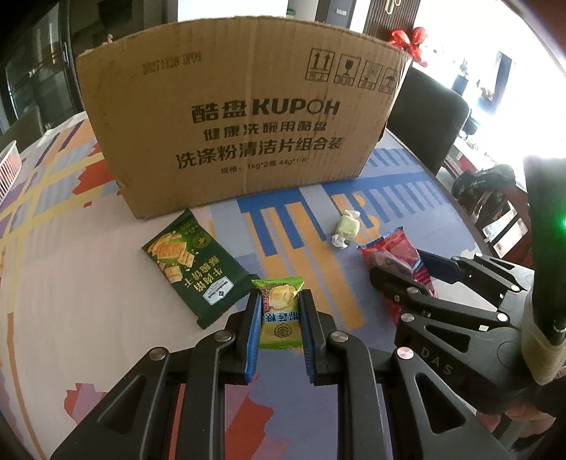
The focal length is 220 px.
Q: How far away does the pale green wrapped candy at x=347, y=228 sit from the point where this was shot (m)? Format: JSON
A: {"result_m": 0.175}
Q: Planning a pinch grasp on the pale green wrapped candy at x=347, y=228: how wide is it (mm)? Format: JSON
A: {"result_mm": 19}
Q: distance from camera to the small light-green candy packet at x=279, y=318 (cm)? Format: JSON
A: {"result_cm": 10.7}
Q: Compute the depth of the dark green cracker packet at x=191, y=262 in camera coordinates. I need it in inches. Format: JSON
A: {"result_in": 5.6}
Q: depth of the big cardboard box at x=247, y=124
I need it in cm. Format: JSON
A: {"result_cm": 12.6}
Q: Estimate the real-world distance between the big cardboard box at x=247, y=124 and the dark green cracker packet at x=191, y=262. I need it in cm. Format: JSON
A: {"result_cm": 10.1}
